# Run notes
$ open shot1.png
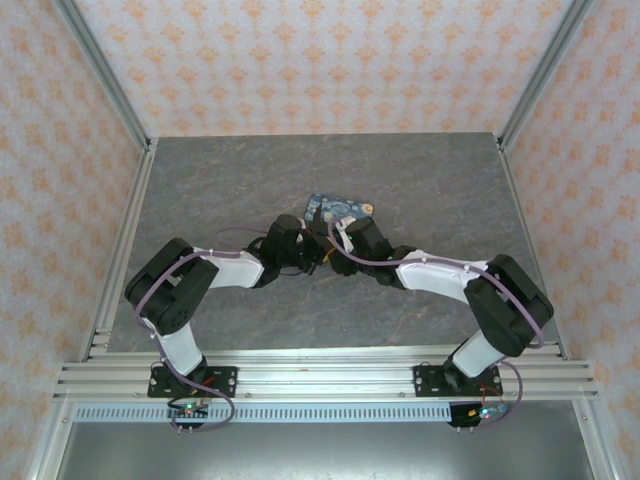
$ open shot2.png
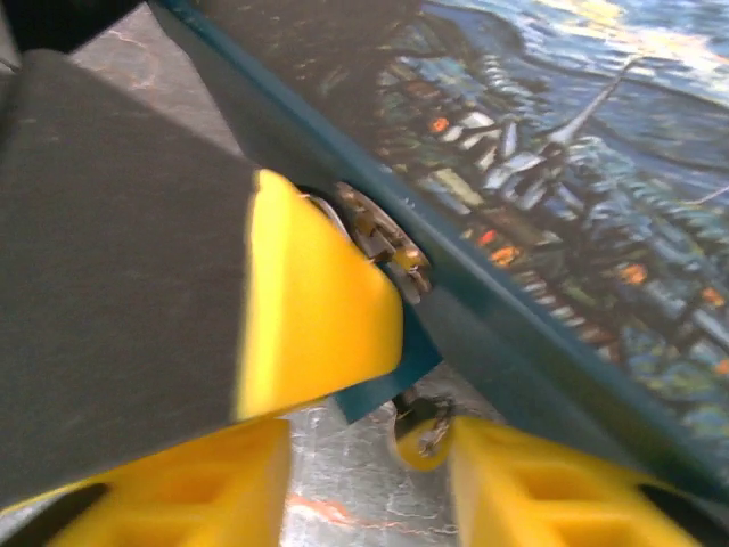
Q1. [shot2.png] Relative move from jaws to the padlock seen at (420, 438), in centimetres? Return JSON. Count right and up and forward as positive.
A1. {"right_cm": 1.6, "up_cm": -3.4, "forward_cm": 3.2}

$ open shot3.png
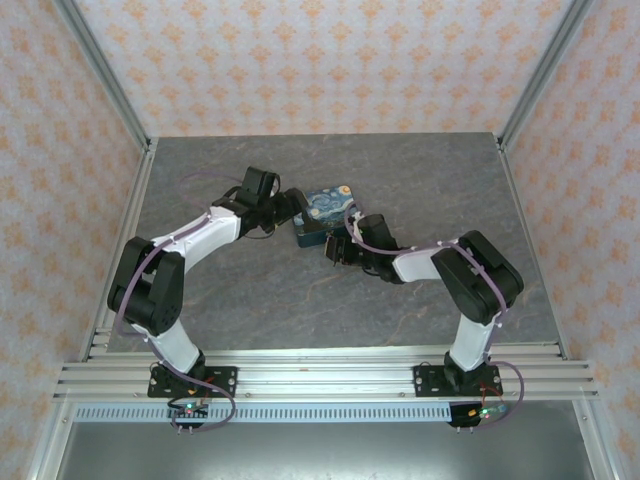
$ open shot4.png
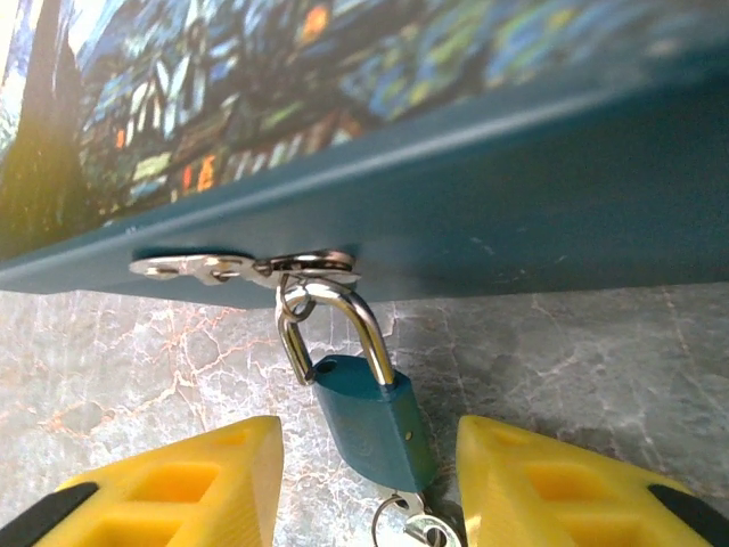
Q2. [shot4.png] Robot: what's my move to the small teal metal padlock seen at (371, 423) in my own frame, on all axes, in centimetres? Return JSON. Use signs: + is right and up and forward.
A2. {"right_cm": 0.0, "up_cm": 0.9, "forward_cm": -0.5}

